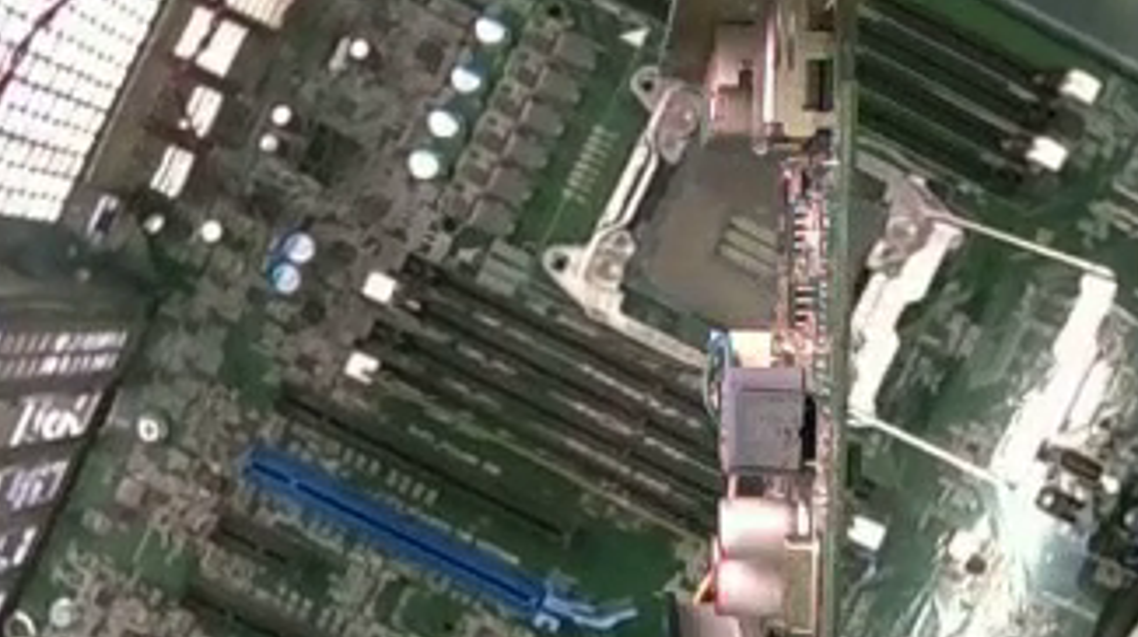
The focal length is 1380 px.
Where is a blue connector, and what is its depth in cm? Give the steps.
Pixel: (295, 481)
Edges: (242, 465), (611, 627)
Apparent span = √((611 - 242)² + (627 - 465)²) = 403 px
True span ≈ 11.1 cm
Distance from the camera = focal length · true span / apparent span = 1380 · 11.1 / 403 = 38.0 cm
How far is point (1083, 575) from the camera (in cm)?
39.5
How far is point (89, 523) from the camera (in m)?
0.388
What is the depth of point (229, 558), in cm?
38.9
